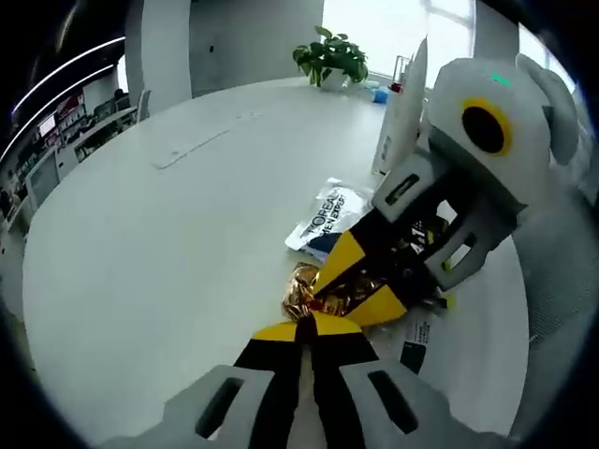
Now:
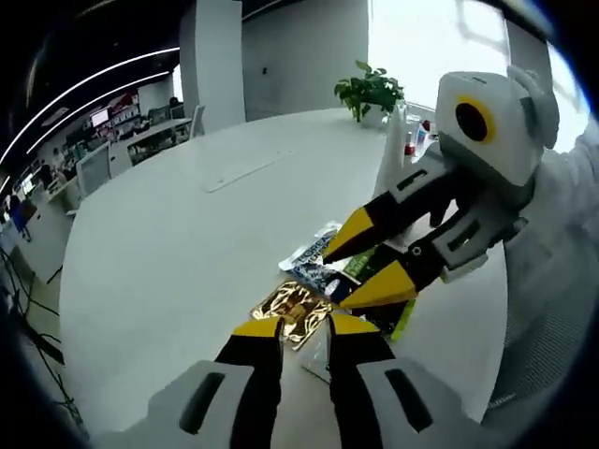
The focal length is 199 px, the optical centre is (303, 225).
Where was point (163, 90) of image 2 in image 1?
[108, 85]
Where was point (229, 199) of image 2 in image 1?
[190, 171]
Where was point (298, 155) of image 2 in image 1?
[263, 117]
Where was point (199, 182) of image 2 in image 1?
[150, 160]
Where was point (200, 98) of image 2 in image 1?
[145, 83]
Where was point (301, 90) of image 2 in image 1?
[250, 64]
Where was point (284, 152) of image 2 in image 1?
[245, 116]
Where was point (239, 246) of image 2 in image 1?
[215, 227]
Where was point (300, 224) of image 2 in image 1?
[292, 188]
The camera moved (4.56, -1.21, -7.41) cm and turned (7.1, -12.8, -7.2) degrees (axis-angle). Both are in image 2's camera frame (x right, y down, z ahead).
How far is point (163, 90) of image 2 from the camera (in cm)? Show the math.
Match in image 1: (108, 85)
Lens distortion: too large to triangulate
Depth by eye ≈ 334.1 cm
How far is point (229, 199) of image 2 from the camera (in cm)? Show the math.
Match in image 1: (190, 171)
Lens distortion: too large to triangulate
Depth by eye ≈ 35.5 cm
